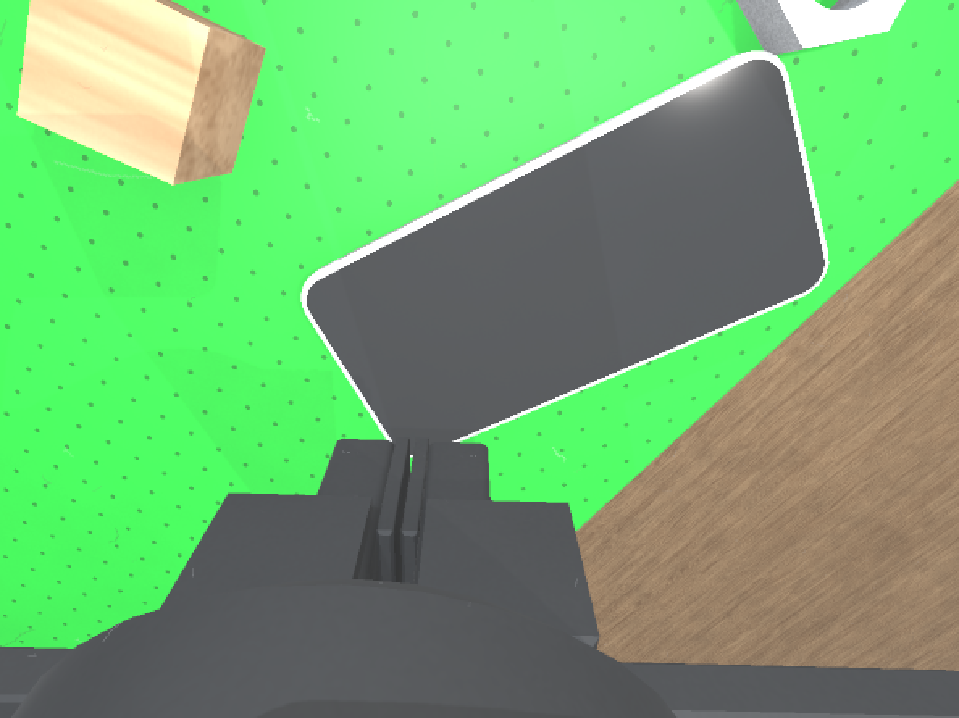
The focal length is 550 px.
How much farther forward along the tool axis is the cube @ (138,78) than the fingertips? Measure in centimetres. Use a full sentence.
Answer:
Counting only the direction the gripper points, the cube @ (138,78) is ahead of the jaw tips by 4.6 centimetres.
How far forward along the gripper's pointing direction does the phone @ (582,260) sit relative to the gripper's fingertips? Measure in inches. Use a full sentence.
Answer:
To be level with the phone @ (582,260), the gripper must still advance 2.7 inches.
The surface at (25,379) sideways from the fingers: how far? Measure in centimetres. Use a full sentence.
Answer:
The lateral shift required before the jaws line up with the surface at (25,379) is 13.4 centimetres to the left.
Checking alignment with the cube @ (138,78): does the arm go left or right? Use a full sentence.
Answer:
Horizontally, the cube @ (138,78) is offset from the gripper to the left.
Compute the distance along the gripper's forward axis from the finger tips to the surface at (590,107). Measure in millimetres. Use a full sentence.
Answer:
Ignoring sideways offset, the surface at (590,107) is ahead of the fingertips along the gripper's pointing direction by 79 millimetres.
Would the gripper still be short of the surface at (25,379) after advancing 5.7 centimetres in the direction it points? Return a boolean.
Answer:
true
